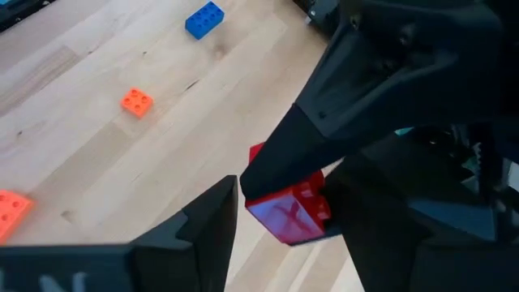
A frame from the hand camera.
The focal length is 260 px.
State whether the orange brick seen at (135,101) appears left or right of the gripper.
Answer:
Left
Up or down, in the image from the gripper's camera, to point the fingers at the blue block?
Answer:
Up
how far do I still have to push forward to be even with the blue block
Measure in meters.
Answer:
0.390 m
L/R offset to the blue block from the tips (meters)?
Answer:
Left 0.103 m
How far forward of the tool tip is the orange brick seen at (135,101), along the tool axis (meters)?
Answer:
0.279 m
